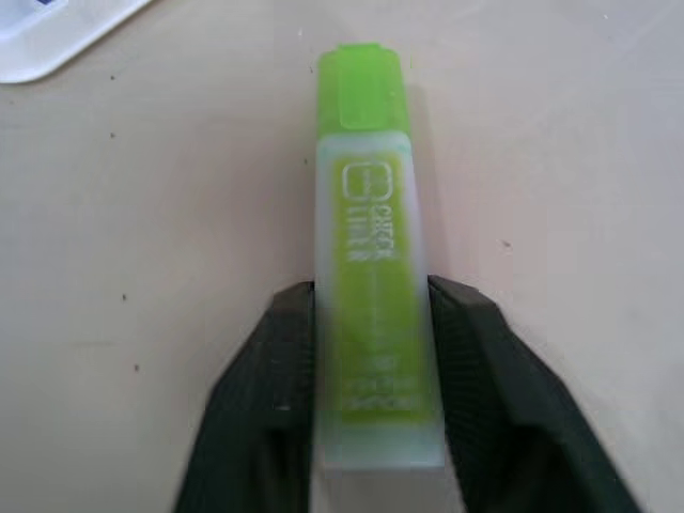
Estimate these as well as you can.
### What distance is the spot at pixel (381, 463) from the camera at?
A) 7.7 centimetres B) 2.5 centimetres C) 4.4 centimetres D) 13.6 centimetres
A

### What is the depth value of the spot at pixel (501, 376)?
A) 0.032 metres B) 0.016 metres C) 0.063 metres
C

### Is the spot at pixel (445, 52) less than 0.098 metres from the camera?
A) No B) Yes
A

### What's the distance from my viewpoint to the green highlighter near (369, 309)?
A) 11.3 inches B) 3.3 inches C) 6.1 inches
B

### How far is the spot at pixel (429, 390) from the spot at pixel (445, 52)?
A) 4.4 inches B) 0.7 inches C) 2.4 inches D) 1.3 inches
A

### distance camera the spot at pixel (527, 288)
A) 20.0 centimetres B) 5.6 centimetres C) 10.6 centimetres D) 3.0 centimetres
C

